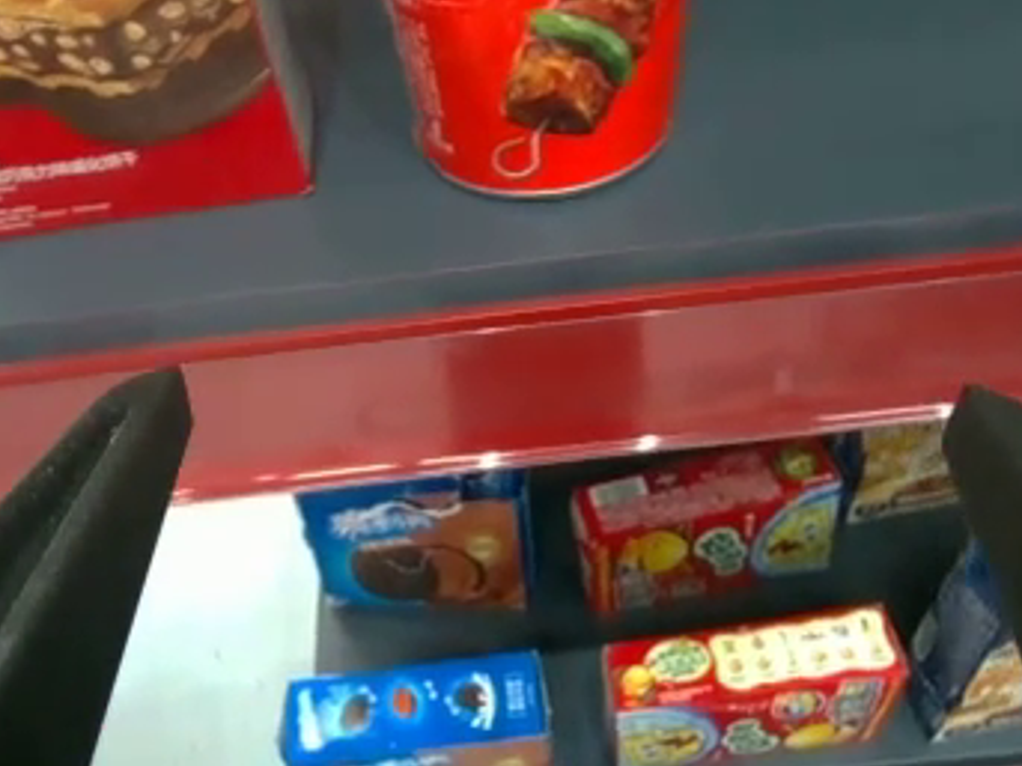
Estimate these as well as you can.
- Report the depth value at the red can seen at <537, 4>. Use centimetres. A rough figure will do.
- I'd say 20 centimetres.
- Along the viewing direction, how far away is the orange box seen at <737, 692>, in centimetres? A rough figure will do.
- The orange box seen at <737, 692> sits about 50 centimetres away.
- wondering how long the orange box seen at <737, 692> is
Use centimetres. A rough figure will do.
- Around 15 centimetres, longest side.
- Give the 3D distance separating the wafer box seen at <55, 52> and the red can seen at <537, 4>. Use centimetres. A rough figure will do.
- Estimated: 11 centimetres.
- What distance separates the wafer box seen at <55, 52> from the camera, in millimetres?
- About 214 millimetres.
